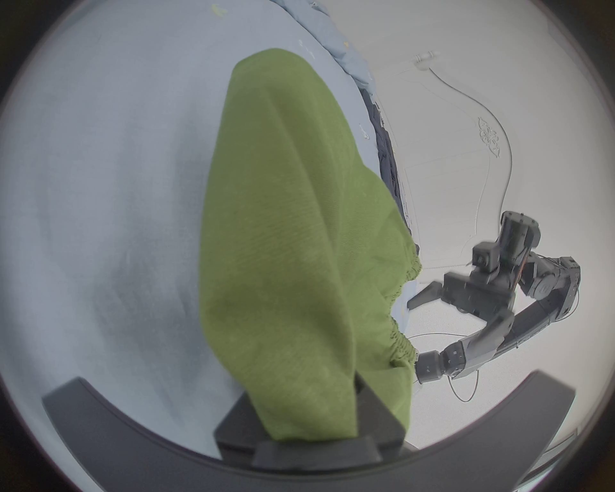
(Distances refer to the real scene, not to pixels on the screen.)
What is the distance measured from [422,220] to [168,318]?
0.95 metres

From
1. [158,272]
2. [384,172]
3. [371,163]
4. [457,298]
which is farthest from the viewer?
[384,172]

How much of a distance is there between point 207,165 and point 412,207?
0.93 metres

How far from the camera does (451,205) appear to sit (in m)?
0.64

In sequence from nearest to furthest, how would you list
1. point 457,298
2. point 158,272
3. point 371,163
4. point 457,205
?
point 158,272
point 457,298
point 371,163
point 457,205

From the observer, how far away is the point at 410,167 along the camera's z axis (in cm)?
74.5

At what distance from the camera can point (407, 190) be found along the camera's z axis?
77.1cm

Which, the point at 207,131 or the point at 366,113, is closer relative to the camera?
the point at 207,131

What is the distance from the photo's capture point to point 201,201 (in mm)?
67

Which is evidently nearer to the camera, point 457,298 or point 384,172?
point 457,298

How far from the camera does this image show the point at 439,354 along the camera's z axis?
1.019 ft

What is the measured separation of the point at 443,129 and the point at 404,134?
0.22m

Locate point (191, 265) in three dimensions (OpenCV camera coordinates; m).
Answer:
(-0.049, 0.008, 0.062)

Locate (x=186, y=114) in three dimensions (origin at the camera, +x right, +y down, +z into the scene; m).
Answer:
(-0.063, -0.068, 0.059)

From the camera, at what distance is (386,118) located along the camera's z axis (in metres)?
0.79

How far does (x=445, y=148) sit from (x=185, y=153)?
3.414ft

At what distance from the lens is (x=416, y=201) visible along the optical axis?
748 millimetres

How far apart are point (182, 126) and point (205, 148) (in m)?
0.02

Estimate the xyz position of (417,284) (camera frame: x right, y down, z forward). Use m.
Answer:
(0.567, 0.196, 0.751)

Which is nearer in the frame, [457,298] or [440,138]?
[457,298]

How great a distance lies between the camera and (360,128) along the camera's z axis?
0.33m

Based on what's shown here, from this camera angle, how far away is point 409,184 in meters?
0.76

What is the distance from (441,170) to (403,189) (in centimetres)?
22.7
